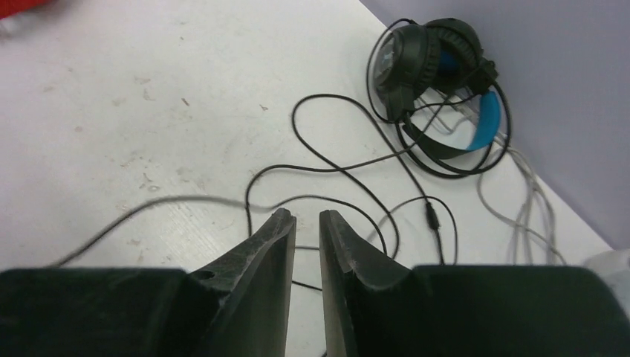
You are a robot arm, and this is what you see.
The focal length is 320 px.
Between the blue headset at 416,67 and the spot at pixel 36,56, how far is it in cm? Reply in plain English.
I get 43.0 cm.

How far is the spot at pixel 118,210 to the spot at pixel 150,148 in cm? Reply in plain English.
roughly 7.3 cm

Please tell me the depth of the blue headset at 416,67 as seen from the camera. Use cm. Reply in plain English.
The camera is 39.2 cm from the blue headset at 416,67.

